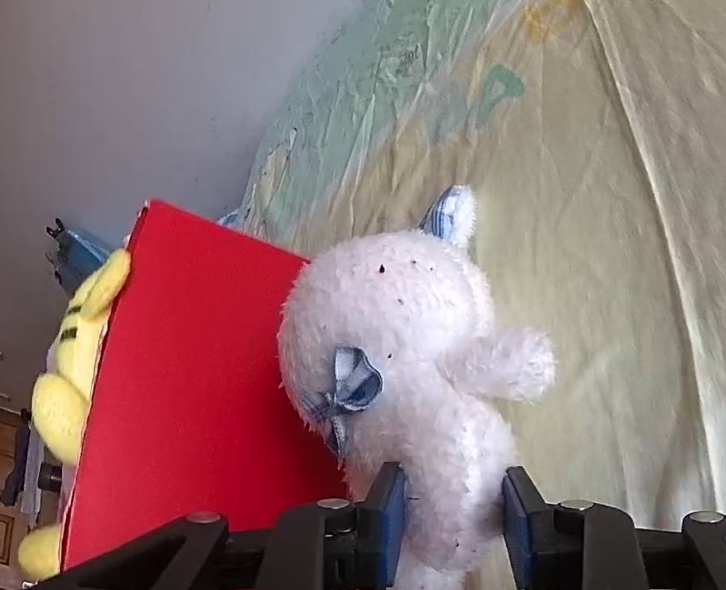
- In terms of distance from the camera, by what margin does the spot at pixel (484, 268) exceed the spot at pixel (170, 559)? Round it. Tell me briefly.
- Looks like 15 cm.
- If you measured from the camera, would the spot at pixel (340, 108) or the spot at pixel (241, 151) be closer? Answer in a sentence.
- The spot at pixel (340, 108) is nearer.
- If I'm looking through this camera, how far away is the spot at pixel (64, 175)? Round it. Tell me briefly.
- Somewhere near 93 cm.
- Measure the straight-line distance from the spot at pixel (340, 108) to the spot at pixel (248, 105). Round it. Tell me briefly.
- Somewhere around 32 cm.
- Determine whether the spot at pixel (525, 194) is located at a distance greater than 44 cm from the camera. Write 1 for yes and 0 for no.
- 0
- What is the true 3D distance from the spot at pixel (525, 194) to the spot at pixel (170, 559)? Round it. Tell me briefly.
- 19 cm or so.
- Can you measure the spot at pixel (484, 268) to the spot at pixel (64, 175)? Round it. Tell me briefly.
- About 92 cm apart.
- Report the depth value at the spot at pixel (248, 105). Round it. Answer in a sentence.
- The spot at pixel (248, 105) sits about 77 cm away.
